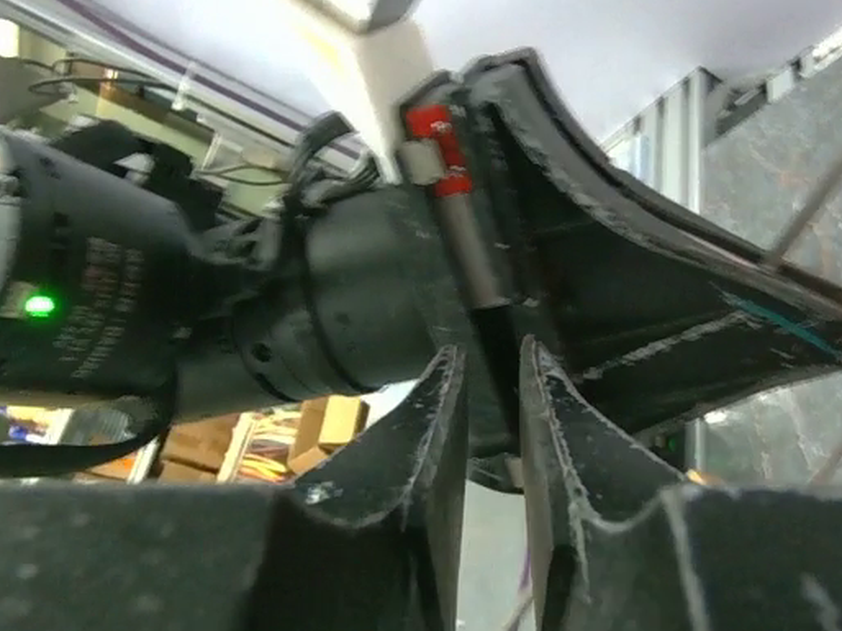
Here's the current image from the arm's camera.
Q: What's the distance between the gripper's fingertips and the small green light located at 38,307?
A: 0.088 meters
